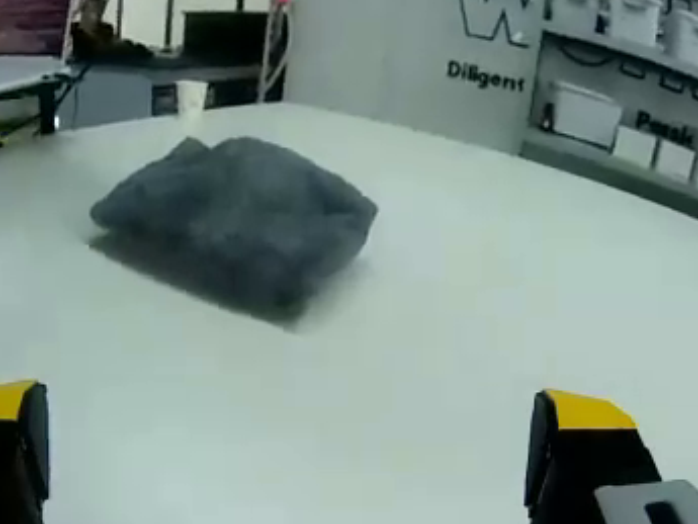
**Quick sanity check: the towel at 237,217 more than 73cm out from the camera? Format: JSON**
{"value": false}

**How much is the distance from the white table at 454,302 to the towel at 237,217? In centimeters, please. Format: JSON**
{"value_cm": 20.2}

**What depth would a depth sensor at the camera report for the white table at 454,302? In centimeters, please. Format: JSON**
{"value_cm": 37.6}

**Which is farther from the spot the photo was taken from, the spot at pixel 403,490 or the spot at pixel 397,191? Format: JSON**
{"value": "spot at pixel 397,191"}

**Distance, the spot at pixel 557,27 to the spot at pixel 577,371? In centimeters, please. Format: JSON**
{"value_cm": 202.8}

